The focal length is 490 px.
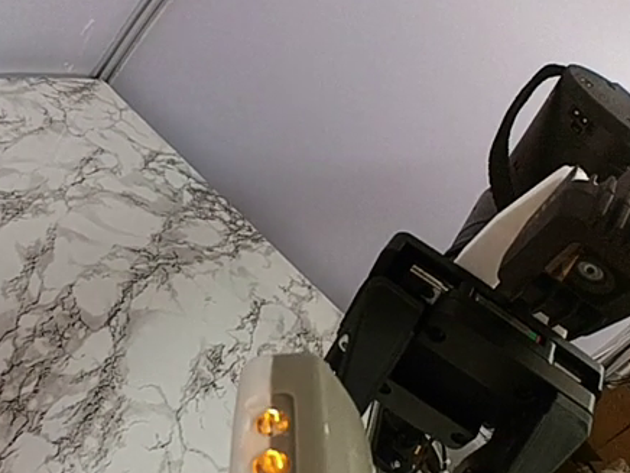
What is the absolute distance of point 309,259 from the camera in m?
0.836

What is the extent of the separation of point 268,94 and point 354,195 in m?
0.223

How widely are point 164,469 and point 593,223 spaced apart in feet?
1.192

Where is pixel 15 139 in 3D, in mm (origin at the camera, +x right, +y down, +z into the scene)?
(-360, -123, 507)

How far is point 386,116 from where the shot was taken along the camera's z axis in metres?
0.757

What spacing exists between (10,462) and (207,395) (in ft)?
0.704

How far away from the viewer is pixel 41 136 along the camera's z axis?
1.811ft

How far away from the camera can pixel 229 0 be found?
772 mm

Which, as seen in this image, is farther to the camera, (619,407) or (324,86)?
(619,407)

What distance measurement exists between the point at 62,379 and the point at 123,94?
65.7 centimetres

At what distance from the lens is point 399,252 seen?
6.91 inches

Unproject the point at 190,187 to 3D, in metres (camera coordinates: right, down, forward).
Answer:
(-0.196, -0.079, 0.750)

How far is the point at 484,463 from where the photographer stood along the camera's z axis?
164 mm

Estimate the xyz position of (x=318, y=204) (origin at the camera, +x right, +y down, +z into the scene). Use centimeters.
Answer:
(0.6, -5.3, 81.3)

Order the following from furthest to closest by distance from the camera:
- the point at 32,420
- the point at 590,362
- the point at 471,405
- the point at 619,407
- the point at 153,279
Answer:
1. the point at 619,407
2. the point at 153,279
3. the point at 32,420
4. the point at 471,405
5. the point at 590,362

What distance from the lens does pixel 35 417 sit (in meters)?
0.300

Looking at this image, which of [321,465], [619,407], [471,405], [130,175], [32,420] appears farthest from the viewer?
[619,407]

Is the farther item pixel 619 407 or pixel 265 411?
pixel 619 407

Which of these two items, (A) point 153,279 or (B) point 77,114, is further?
(B) point 77,114

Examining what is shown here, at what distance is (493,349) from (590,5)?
0.738 meters

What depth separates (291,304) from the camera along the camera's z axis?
0.707 m

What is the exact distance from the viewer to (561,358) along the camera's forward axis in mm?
163

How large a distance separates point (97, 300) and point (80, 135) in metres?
0.301
